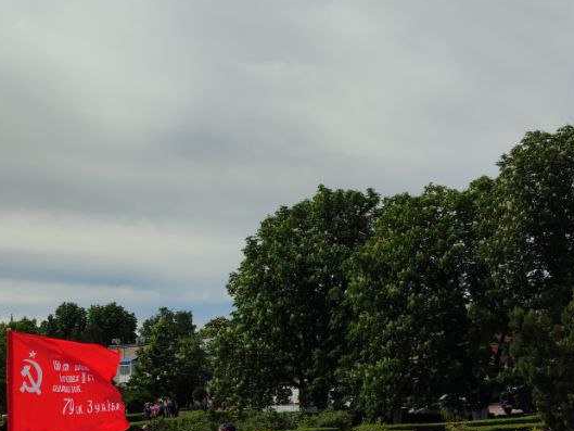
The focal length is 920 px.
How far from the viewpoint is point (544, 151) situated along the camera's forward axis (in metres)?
42.0

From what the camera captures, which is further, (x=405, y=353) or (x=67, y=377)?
(x=405, y=353)

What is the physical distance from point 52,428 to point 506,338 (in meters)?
33.0

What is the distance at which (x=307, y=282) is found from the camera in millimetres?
47547

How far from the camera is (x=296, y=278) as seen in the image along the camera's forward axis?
47.8 metres

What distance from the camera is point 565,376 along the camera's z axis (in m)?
22.8

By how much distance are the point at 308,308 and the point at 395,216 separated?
7201 millimetres

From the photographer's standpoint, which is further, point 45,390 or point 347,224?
point 347,224

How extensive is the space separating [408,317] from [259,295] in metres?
9.75

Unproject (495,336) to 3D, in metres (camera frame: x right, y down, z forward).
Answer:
(8.94, 5.30, 41.45)

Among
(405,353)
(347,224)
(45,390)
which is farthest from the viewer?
(347,224)

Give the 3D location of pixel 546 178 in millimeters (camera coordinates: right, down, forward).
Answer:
(10978, -1520, 41468)

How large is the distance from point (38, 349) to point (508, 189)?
34977mm

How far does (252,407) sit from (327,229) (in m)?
10.2

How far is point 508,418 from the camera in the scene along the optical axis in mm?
42561

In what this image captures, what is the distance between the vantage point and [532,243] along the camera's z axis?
41.4 meters

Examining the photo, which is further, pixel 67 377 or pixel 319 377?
pixel 319 377

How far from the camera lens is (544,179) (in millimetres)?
41553

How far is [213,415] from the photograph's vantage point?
149ft

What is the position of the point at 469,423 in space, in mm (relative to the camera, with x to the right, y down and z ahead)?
(7095, 8272, 37293)

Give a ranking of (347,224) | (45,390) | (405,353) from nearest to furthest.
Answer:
(45,390) < (405,353) < (347,224)

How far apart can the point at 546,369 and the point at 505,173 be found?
21.2 m

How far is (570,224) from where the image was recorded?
4155 cm
